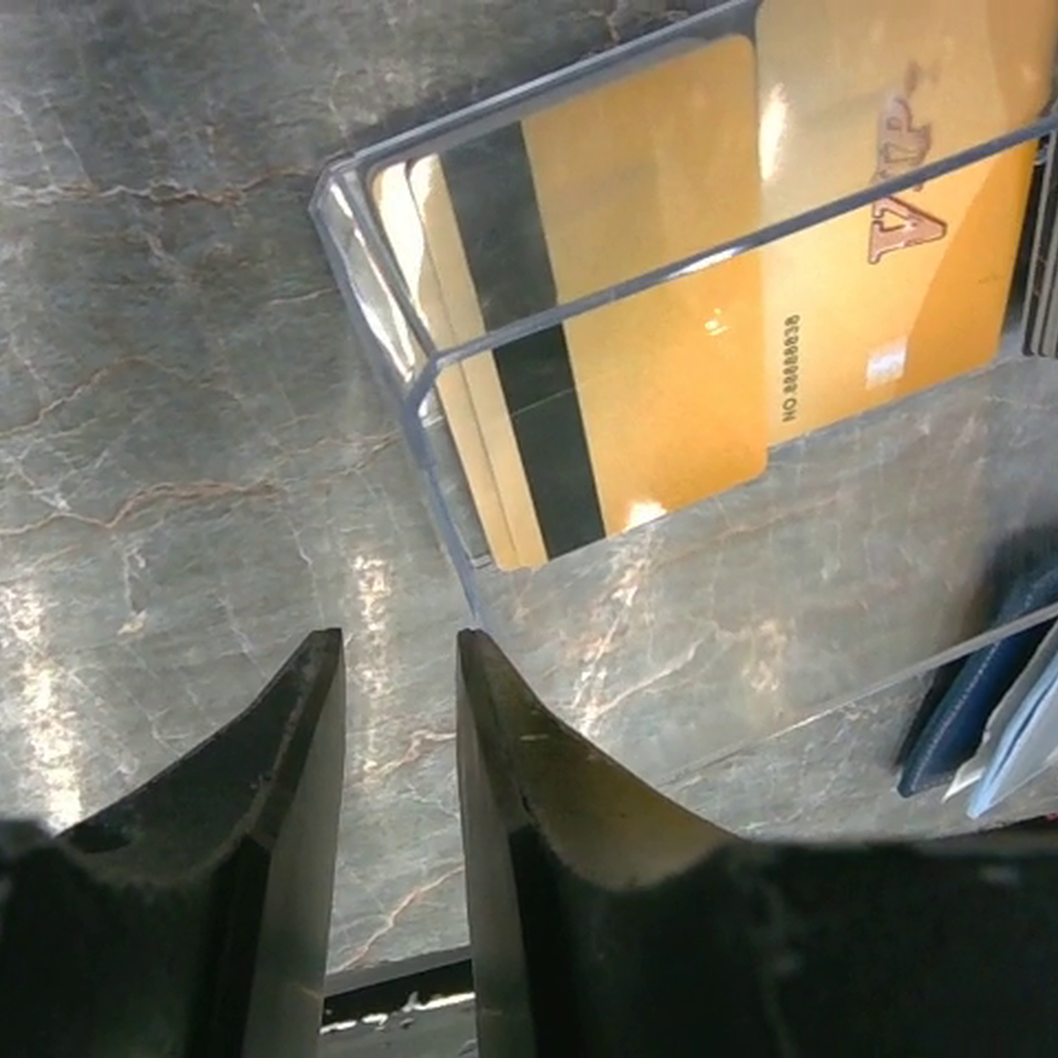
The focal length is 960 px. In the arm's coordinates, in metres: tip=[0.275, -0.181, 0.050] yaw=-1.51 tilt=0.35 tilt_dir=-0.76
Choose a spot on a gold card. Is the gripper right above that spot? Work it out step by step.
Gold card: at (900, 78)
Where the gripper would land: (342, 495)
Gap right in the picture ≈ 0.096 m
Gap up in the picture ≈ 0.071 m
Picture right, in the arm's axes = (cos(yaw), sin(yaw)) = (cos(-1.51), sin(-1.51)) = (0.061, -0.998)
Picture up, in the arm's axes = (-sin(yaw), cos(yaw)) = (0.998, 0.061)
Move = gap right * picture right + gap up * picture up = 0.096 * (0.061, -0.998) + 0.071 * (0.998, 0.061) = (0.077, -0.091) m
New position = tip + move = (0.275, -0.181) + (0.077, -0.091) = (0.352, -0.272) m
Length of the move = sqrt(0.077^2 + (-0.091)^2) = 0.119 m
Lined up (within 0.02 m)? 0.119 >= 0.02, so no
